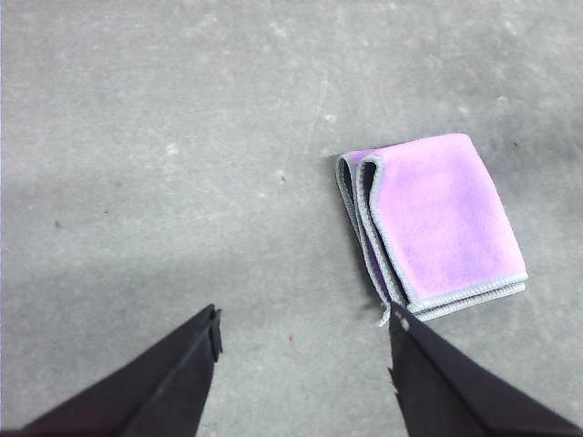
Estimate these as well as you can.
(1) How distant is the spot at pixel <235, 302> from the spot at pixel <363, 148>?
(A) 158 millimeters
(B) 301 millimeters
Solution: (A) 158 millimeters
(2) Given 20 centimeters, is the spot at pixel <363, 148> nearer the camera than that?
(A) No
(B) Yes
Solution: (A) No
